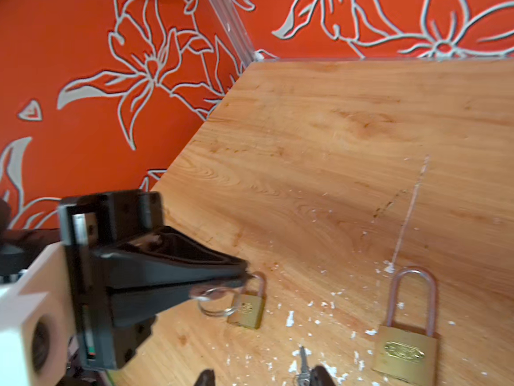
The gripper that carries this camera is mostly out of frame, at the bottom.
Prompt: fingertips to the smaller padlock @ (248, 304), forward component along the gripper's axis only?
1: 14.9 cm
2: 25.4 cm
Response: 2: 25.4 cm

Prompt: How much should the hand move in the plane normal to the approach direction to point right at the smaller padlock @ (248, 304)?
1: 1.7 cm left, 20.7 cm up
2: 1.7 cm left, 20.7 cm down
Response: 2: 1.7 cm left, 20.7 cm down

